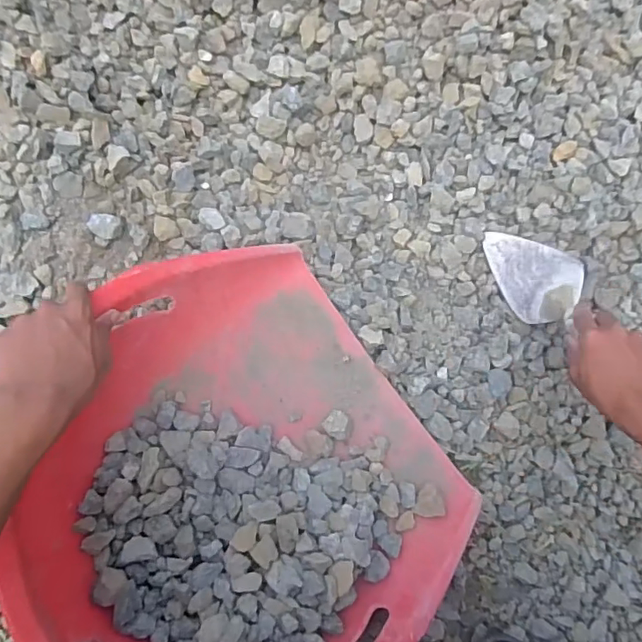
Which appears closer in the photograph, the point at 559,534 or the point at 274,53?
the point at 559,534

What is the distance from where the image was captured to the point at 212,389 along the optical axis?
0.590 metres

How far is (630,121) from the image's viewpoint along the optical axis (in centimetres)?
79.4

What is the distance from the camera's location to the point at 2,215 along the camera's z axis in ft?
2.029

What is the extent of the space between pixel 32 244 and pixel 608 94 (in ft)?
2.553

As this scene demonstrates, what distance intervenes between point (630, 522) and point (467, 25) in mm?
654

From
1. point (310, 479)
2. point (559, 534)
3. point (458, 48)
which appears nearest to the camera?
point (310, 479)

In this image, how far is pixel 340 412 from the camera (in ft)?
1.967

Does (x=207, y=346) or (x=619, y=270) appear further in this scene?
(x=619, y=270)

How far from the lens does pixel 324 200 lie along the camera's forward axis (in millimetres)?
745

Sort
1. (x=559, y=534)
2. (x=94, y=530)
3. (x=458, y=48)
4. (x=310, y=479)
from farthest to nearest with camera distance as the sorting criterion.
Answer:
(x=458, y=48)
(x=559, y=534)
(x=310, y=479)
(x=94, y=530)

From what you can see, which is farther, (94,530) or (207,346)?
(207,346)

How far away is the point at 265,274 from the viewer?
0.620 meters

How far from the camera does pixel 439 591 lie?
0.514m

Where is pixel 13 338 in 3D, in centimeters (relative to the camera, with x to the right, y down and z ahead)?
(-22.7, 1.5, 38.2)

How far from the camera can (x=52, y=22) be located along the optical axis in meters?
0.638

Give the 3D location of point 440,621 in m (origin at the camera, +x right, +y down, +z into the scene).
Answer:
(0.132, 0.340, 0.582)

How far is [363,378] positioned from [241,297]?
16.8cm

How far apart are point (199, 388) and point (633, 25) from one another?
32.25 inches

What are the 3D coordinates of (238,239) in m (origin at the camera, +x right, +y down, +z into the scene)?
(-0.102, -0.094, 0.655)

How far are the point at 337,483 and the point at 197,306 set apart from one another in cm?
24.2

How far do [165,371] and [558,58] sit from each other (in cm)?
65.3

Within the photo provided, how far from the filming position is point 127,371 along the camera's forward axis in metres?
0.537
